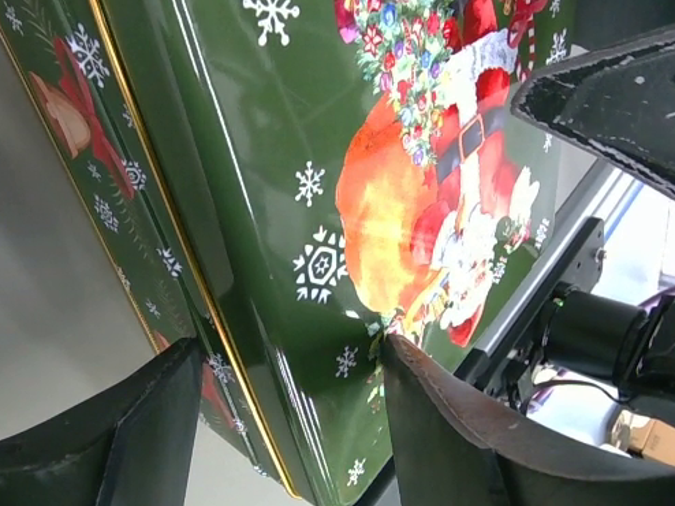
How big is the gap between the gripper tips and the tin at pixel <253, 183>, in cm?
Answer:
Straight-line range from the fingertips to the tin at pixel <253, 183>: 6.1 cm.
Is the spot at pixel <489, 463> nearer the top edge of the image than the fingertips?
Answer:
No.
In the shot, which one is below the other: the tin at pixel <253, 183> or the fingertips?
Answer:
In the shot, the fingertips are below the tin at pixel <253, 183>.
